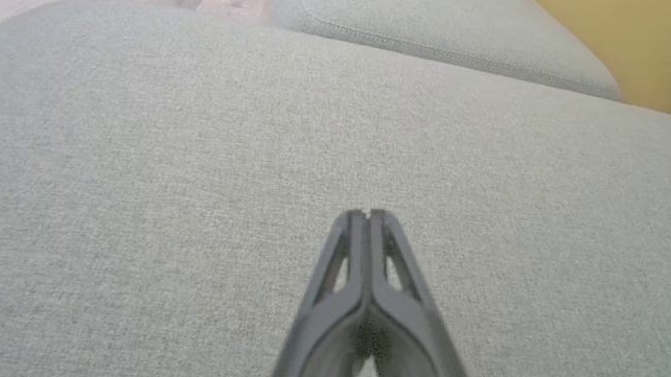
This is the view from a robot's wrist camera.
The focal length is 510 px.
> Let me know whether pixel (494, 205) is farther from the camera than 7 in. (yes/no)
Yes.
> Does pixel (277, 88) fall at a range of less than 30 in from the camera? (yes/no)
Yes.
> What's the camera's distance to pixel (84, 322), in inches?
Approximately 8.7 in.
> is pixel (284, 186) behind pixel (375, 135) depth-wise
(yes/no)
No.
> Estimate the distance from the camera to pixel (50, 115). [inches]
Approximately 12.6 in.
> From this vantage point, how far off is pixel (87, 85), in inches?
Approximately 14.0 in.
